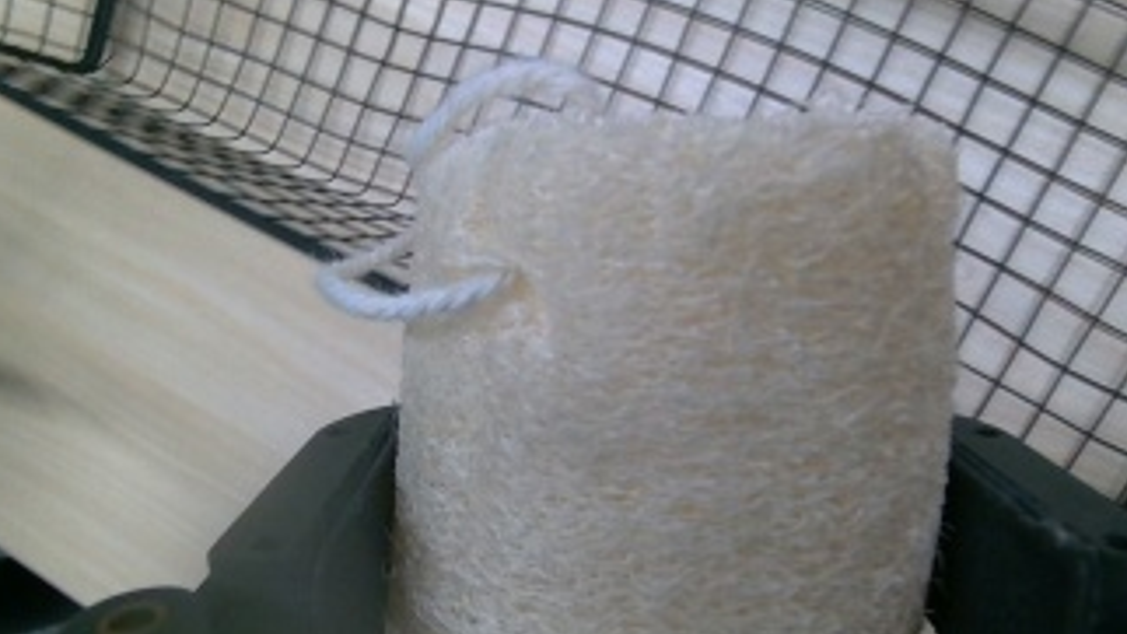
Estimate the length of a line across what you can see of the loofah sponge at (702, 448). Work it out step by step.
Real span ≈ 5.4 cm
Opposite edges: (400, 448), (946, 448)
Apparent span = 946 − 400 = 546 px
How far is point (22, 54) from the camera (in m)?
0.25
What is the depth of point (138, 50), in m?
0.27
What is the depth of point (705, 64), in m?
0.21
